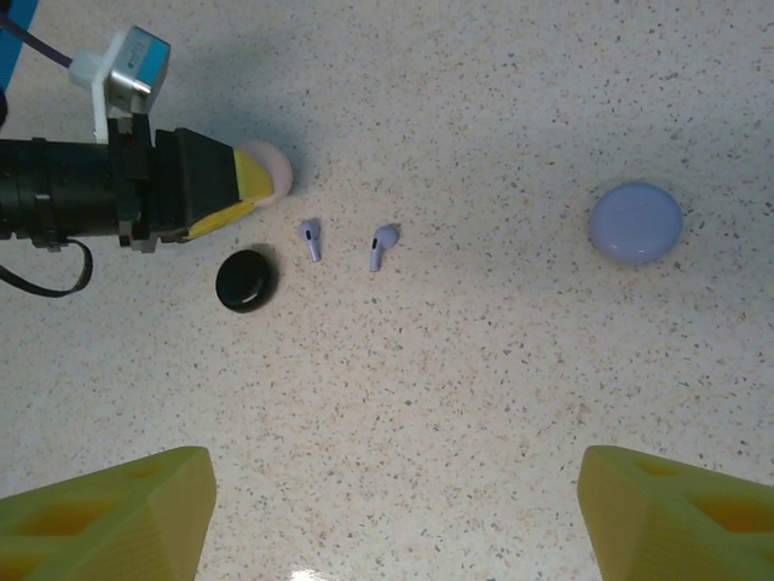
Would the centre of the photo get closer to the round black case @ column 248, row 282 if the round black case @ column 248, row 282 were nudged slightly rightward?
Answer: yes
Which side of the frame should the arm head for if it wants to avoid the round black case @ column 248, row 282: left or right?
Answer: right
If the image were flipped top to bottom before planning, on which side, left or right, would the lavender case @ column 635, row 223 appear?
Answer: right
